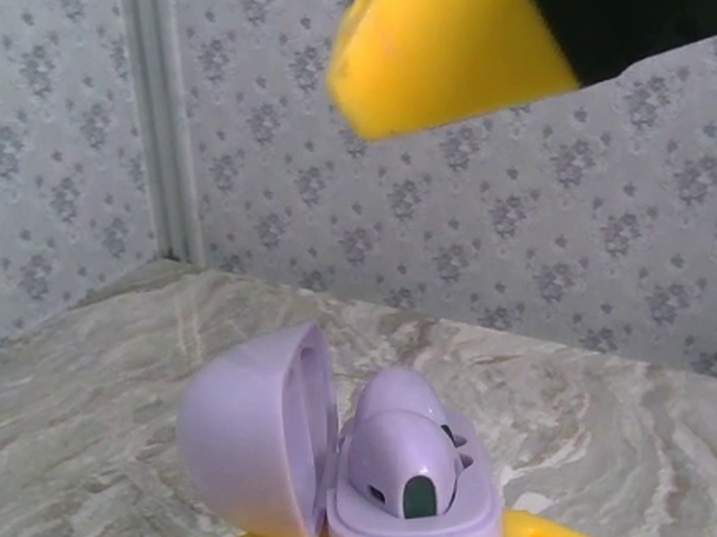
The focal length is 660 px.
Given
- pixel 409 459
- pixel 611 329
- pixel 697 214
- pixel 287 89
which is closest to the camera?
pixel 409 459

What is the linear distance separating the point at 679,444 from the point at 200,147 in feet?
2.024

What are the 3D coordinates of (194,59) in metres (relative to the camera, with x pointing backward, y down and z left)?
(-0.771, -0.237, 0.185)

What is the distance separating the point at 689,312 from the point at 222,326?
0.473 metres

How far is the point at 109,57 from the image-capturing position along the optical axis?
73.9 cm

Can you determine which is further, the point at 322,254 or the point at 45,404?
the point at 322,254

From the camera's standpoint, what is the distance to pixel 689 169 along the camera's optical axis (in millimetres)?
592

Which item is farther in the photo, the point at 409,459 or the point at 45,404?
the point at 45,404

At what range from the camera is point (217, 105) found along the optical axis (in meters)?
0.782

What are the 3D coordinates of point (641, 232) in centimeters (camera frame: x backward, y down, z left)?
(-63.1, -3.6, -28.0)

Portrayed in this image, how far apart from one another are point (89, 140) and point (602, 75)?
2.208 ft

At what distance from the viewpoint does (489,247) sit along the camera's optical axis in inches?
27.80

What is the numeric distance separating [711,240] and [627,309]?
0.353 ft

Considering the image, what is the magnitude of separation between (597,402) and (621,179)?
0.221 m

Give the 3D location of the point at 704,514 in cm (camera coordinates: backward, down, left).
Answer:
(-42.9, 17.1, -24.1)

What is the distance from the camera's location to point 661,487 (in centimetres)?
45.3

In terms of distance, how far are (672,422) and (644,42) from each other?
0.449 m

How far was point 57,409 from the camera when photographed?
0.546 metres

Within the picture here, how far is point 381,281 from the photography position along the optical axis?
78.1cm

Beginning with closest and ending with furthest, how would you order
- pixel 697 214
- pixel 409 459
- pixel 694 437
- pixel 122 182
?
1. pixel 409 459
2. pixel 694 437
3. pixel 697 214
4. pixel 122 182

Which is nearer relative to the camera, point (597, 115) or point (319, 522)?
point (319, 522)

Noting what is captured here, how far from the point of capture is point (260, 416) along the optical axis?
68 millimetres

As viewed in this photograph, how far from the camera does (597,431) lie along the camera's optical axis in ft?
1.685
